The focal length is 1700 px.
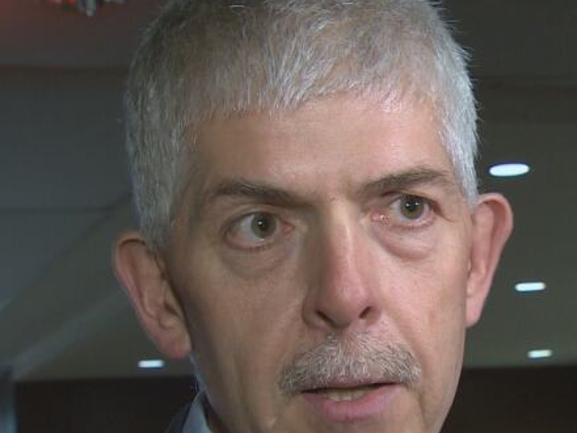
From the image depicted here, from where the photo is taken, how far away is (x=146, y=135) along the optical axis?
1045mm

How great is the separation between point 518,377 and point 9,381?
372 centimetres

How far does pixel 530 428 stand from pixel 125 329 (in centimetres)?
400

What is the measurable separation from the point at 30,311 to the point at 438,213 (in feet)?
27.8

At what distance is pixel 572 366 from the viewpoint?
12699mm

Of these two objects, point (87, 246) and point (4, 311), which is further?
point (4, 311)

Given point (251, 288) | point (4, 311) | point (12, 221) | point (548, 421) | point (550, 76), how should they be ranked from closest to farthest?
point (251, 288) → point (550, 76) → point (12, 221) → point (4, 311) → point (548, 421)

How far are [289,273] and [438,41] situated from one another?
184 mm

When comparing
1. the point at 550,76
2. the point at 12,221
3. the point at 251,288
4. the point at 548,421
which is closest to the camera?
the point at 251,288

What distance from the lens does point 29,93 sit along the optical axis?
500cm

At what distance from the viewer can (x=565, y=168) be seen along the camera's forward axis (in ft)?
20.7

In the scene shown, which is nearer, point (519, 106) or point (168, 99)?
point (168, 99)

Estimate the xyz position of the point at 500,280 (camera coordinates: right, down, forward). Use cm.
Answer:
(108, 33, 871)

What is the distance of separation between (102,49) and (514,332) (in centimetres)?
656

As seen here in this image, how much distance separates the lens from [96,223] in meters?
7.11

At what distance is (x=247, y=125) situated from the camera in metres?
0.97

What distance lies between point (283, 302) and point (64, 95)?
4153mm

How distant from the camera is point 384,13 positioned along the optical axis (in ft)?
3.35

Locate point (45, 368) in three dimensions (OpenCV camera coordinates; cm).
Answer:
(-164, 102, 1153)

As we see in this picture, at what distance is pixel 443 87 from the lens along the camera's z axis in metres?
1.02

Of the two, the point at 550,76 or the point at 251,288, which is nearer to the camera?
the point at 251,288

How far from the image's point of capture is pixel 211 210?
38.7 inches

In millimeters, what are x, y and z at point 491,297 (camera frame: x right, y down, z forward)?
(1098, 437, 9232)
